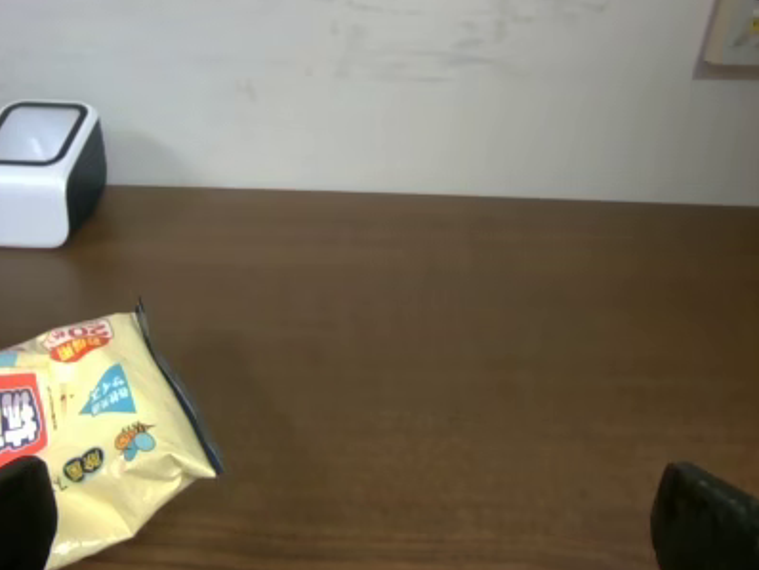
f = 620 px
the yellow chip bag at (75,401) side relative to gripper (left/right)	left
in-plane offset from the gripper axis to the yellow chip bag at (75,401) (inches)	5.1 left, then 4.2 down
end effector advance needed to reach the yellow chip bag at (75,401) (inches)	6.4
